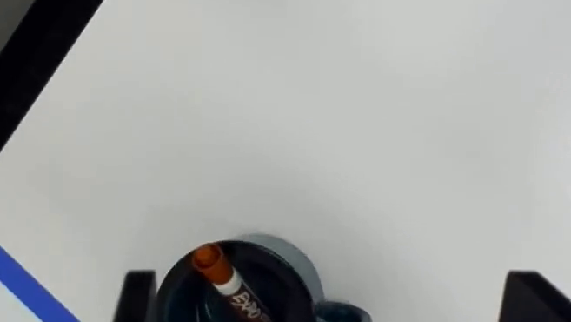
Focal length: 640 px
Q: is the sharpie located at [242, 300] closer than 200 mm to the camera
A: Nope.
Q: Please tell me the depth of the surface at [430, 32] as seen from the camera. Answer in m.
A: 0.452 m.
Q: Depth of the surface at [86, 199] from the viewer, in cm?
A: 48.5 cm.
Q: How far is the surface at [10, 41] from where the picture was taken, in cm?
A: 122.1 cm.
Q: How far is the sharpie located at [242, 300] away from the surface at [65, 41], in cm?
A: 96.6 cm.
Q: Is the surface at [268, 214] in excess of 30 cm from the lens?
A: Yep.
